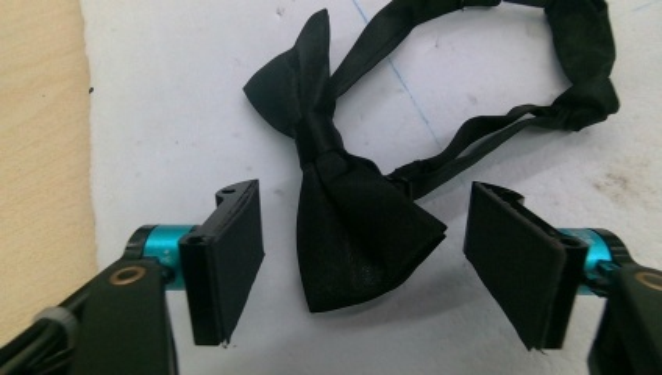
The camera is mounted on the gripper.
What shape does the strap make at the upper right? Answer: The strap curves around into a loop.
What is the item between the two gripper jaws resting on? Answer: It is resting on a white surface.
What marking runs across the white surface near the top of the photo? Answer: A thin blue line
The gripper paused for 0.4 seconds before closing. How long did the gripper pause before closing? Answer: 0.4 seconds
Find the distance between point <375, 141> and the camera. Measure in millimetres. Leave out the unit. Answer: 128
